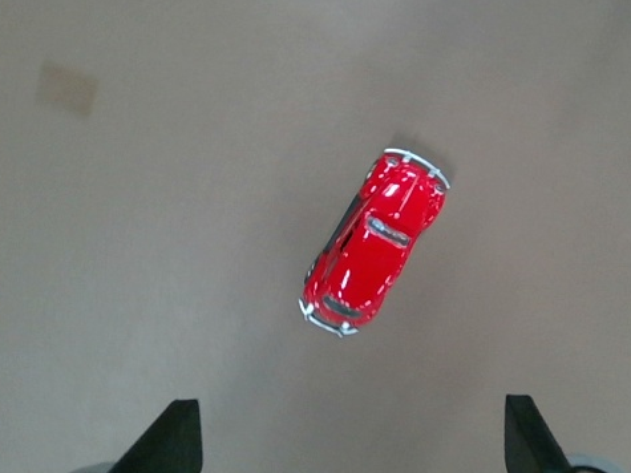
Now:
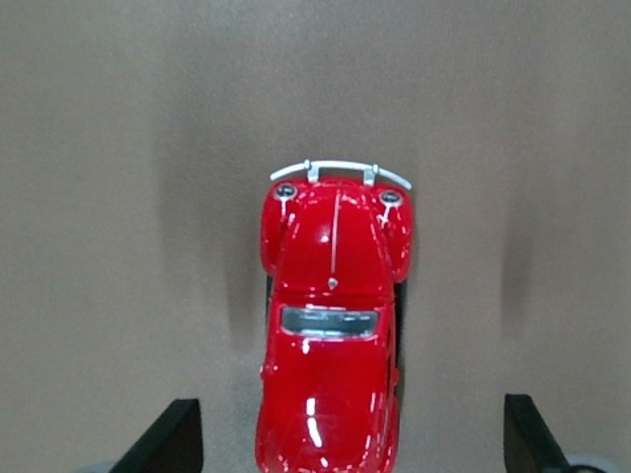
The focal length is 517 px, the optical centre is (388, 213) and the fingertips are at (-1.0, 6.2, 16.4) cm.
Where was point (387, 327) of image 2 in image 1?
[409, 247]
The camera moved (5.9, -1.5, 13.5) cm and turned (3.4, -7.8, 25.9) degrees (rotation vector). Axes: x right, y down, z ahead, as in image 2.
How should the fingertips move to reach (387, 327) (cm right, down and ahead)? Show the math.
Same point in image 1: (409, 247)
Lens distortion: small
Without the rotation = (409, 247) rotated by (-3.4, 7.8, -25.9) degrees = (498, 249)
Shift in x = 498 - 387 = 111 px
Pixels from centre = 498 - 388 = 110 px
Depth = (focal length × move right - pixels from centre × move ahead) / shift = (517 × 5.9 - 110 × 13.5) / 111 = (3050.3 - 1485) / 111 = 1565.3 / 111 = 14.1 cm
Right of the camera = (x - centre x) × depth / focal length = (387 - 388) × 14.1 / 517 = 0.0 cm
Down from the camera = (y - centre y) × depth / focal length = (327 - 213) × 14.1 / 517 = 3.1 cm
Offset = (right, down, depth) - fingertips = (0.0, 3.1, 14.1) - (-1.0, 6.2, 16.4) = (1.0, -3.1, -2.3) cm
Would the fingertips close on that exact spot? no
